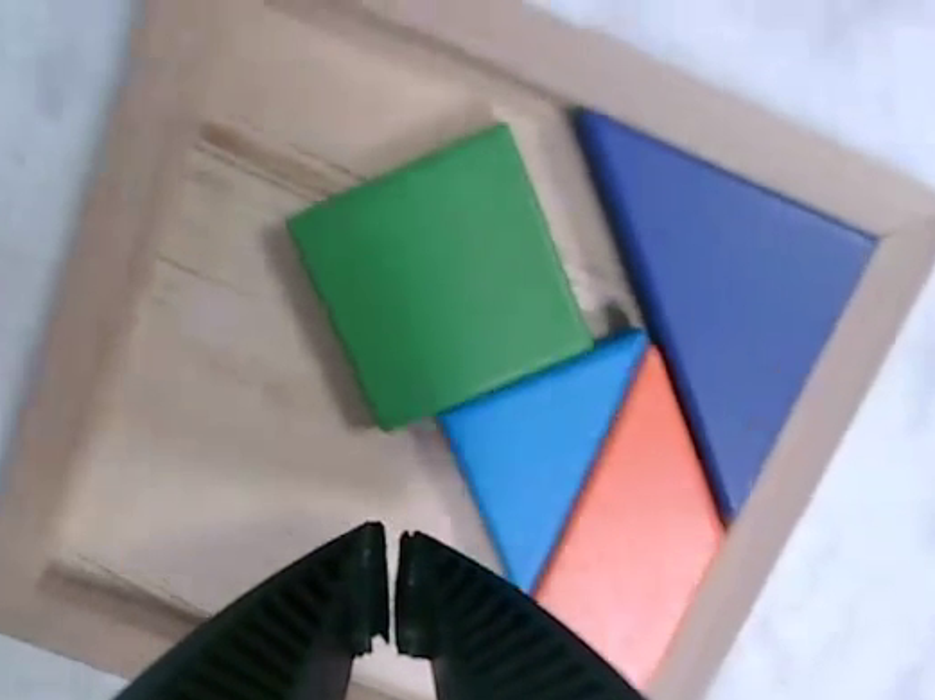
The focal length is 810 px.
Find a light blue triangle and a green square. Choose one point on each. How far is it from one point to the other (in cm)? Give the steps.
Light blue triangle: at (528, 438), depth: about 12.4 cm
Green square: at (433, 264), depth: about 11.9 cm
Gap in the image plane: about 3.0 cm
Depth gap = 12.4 - 11.9 = 0.5 cm
Total distance = sqrt(gap in the image plane^2 + depth gap^2) = sqrt(3.0^2 + 0.5^2) = 3.0 cm
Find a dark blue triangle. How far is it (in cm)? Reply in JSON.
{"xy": [743, 277], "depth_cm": 11.9}
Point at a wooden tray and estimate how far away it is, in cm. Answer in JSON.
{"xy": [198, 444], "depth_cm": 13.2}
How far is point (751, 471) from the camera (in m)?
0.125
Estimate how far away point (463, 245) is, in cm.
11.8
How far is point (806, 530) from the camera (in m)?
0.136
